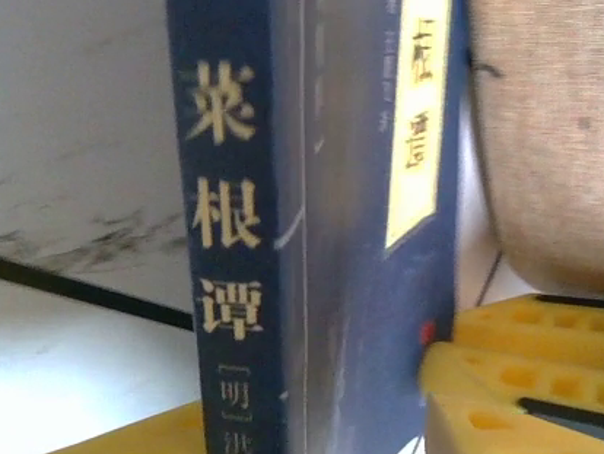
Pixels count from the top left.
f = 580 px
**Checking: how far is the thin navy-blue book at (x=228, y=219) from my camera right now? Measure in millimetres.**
53

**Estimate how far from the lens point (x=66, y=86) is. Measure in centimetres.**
10.0

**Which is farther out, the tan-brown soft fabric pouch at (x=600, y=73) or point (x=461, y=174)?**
point (x=461, y=174)

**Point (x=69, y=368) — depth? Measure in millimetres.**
115

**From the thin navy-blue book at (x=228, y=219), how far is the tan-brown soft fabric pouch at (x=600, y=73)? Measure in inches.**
5.0

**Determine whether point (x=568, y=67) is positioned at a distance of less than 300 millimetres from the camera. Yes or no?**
yes

